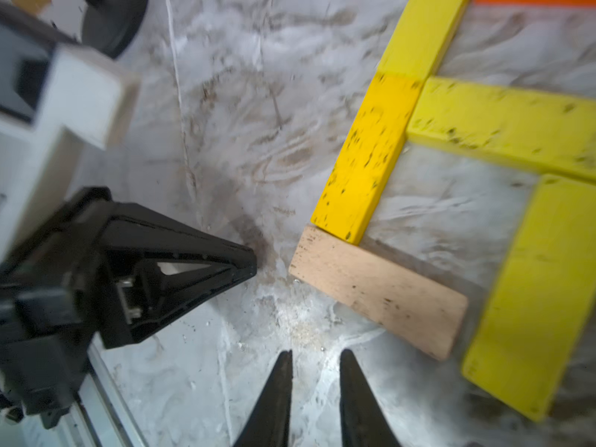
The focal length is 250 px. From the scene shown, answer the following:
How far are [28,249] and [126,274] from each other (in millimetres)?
35

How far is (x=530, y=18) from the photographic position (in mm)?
120

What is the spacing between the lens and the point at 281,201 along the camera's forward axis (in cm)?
17.7

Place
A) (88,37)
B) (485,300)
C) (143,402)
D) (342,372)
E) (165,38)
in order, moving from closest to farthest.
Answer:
(342,372), (485,300), (143,402), (165,38), (88,37)

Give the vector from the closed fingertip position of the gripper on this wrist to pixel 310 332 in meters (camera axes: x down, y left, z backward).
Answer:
(0.012, 0.000, -0.058)

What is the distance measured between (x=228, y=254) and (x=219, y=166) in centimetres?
8.6

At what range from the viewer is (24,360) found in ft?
0.342

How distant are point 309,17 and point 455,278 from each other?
199 millimetres

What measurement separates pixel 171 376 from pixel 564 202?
0.856 feet

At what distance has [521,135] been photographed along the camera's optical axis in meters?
0.105

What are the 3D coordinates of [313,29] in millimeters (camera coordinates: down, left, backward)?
(-135, -13, -186)

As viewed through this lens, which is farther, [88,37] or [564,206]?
[88,37]

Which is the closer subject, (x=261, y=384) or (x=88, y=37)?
(x=261, y=384)

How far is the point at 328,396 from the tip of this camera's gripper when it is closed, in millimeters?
63

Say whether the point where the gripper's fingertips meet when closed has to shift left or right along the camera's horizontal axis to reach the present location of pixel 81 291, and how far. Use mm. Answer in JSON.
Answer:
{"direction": "left", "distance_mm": 93}

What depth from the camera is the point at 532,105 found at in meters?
0.104

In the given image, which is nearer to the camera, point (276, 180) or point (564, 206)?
point (564, 206)

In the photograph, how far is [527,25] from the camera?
12.1 cm

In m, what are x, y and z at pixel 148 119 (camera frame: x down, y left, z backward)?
(-0.101, 0.153, -0.270)

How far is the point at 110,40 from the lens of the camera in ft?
1.008

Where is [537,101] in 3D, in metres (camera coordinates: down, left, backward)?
(-0.051, -0.107, -0.104)

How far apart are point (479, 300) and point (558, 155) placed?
0.068 meters

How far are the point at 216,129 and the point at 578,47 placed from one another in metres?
0.232

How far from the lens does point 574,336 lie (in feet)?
0.291

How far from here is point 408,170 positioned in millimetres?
139

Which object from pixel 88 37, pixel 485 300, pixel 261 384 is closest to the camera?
pixel 485 300

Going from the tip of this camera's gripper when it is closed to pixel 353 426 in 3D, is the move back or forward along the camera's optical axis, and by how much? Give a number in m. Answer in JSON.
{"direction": "back", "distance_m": 0.032}
